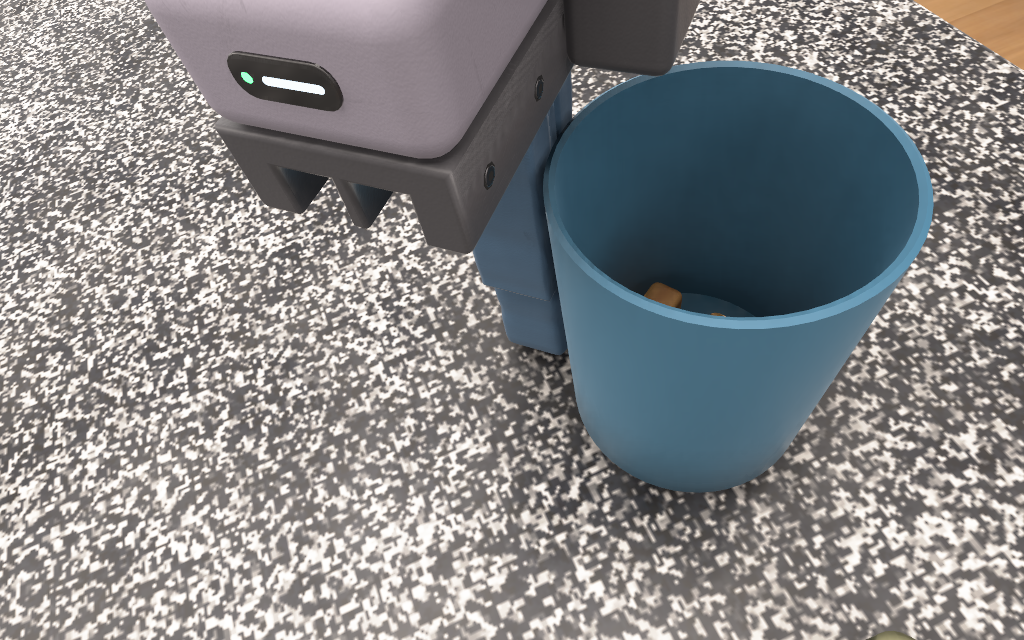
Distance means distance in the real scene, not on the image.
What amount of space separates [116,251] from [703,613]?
0.315 meters

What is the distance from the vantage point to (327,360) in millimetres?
273

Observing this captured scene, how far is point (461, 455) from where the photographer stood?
0.790 feet

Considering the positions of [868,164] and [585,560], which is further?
[585,560]

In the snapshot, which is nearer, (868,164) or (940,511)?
(868,164)

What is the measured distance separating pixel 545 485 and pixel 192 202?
0.243m

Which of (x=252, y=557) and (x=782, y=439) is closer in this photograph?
(x=782, y=439)

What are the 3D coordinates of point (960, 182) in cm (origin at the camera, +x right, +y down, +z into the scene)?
(19.6, -6.0, 28.2)

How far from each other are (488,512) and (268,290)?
0.150m

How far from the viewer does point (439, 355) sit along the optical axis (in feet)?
0.875

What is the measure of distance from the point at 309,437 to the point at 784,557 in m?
0.176

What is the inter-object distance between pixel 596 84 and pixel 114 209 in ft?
0.878

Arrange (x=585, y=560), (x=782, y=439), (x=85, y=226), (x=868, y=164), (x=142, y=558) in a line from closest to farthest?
(x=868, y=164)
(x=782, y=439)
(x=585, y=560)
(x=142, y=558)
(x=85, y=226)

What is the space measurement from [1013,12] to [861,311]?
1901mm

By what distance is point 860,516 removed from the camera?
0.211 metres

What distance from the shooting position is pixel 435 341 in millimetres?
271

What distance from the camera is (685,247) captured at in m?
0.236

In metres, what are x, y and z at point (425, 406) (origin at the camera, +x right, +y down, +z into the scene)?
(-0.034, 0.034, 0.254)

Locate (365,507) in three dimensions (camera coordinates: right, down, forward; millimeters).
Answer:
(-53, 68, 234)

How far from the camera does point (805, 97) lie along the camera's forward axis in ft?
0.566

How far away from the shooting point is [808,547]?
20.8 centimetres

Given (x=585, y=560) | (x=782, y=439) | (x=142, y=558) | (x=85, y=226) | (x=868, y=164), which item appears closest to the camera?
(x=868, y=164)

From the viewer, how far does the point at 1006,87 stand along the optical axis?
1.018 ft
